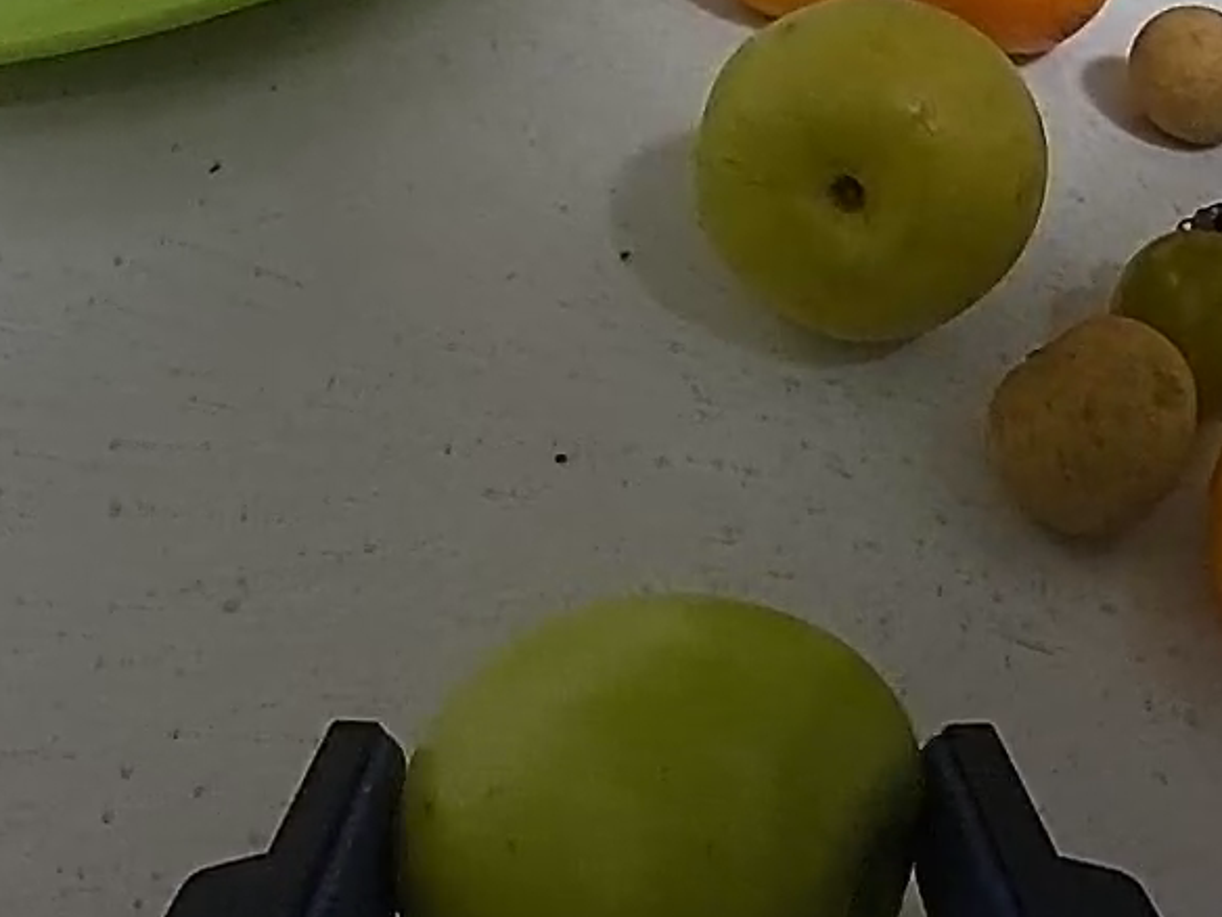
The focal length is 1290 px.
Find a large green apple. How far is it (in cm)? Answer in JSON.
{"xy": [668, 804], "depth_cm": 9.6}
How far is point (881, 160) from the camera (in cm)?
16.0
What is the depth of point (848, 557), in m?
0.167
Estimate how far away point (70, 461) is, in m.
0.171
